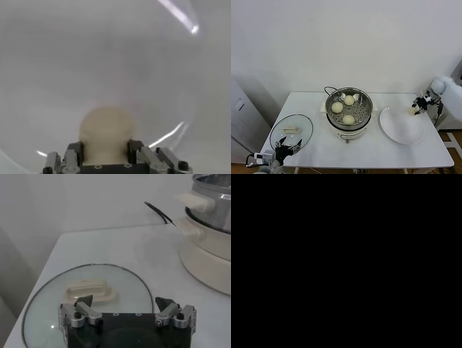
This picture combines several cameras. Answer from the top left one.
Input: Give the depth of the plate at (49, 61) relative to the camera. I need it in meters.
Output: 0.274
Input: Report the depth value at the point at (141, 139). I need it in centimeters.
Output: 30.1
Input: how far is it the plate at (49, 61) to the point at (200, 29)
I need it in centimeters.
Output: 23.1
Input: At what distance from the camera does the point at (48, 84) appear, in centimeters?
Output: 27.3
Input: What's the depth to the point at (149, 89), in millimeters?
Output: 307
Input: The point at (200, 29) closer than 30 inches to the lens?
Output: yes
